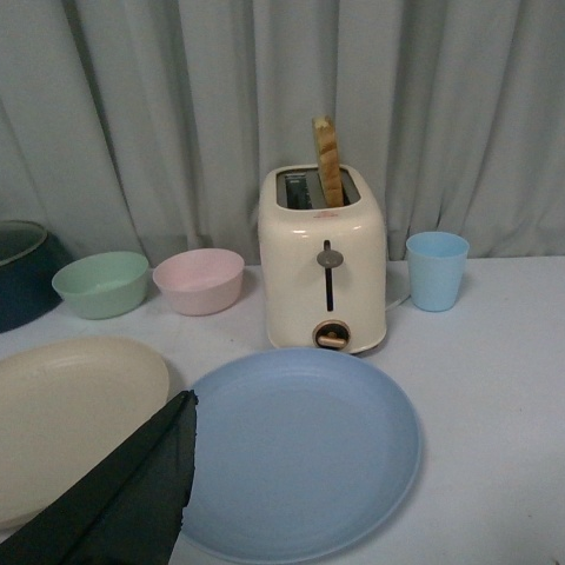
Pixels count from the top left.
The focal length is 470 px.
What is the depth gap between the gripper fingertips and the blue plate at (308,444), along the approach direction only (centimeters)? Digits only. 21.1
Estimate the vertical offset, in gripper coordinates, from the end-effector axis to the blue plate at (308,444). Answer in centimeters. down by 25.4
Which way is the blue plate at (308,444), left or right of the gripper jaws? left
